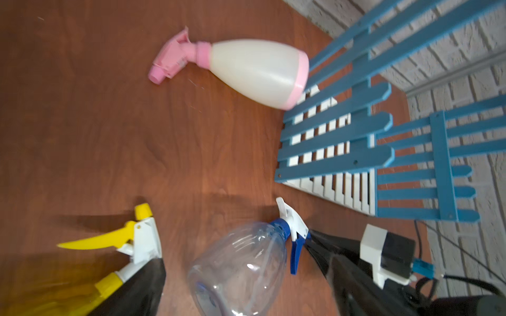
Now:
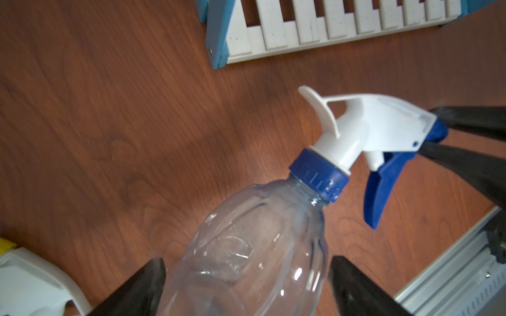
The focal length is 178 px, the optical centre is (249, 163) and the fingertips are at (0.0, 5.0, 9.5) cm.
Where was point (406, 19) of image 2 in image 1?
[353, 205]
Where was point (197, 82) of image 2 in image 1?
[265, 182]
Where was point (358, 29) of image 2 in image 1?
[335, 198]
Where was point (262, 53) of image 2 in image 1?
[297, 187]
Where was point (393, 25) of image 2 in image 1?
[348, 204]
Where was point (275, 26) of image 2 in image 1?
[306, 180]
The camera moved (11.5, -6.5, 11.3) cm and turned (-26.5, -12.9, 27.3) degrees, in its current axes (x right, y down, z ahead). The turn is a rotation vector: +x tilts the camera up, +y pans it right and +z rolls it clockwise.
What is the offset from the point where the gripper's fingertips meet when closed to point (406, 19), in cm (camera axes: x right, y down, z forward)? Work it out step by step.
In image 1: (353, 205)
Lens distortion: small, but non-square pixels can throw off triangulation
Estimated depth ≈ 18.6 cm
Right of the camera ≈ 16.5 cm
Down from the camera ≈ -14.1 cm
Offset = (right, down, depth) − fingertips = (16.5, -14.1, 18.6) − (0.0, 5.0, 9.5) = (16.5, -19.1, 9.1) cm
If I closed now, would that point be between the fingertips? no
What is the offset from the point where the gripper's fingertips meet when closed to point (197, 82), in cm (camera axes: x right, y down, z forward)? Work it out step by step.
In image 1: (265, 182)
Lens distortion: small
With the camera's turn undone = (265, 182) rotated by (26.5, 12.9, -27.3) degrees = (296, 77)
Parallax in x = 296 − 197 = 99 px
Pixels from centre = 296 − 249 = 47 px
Depth = (focal length × move right − pixels from centre × move ahead) / parallax = (178 × 11.5 − 47 × 11.3) / 99 = (2047 − 531.1) / 99 = 1515.9 / 99 = 15.3 cm
Right of the camera ≈ -4.5 cm
Down from the camera ≈ -6.6 cm
Offset = (right, down, depth) − fingertips = (-4.5, -6.6, 15.3) − (0.0, 5.0, 9.5) = (-4.5, -11.6, 5.8) cm
If I closed now, would that point be between the fingertips? no
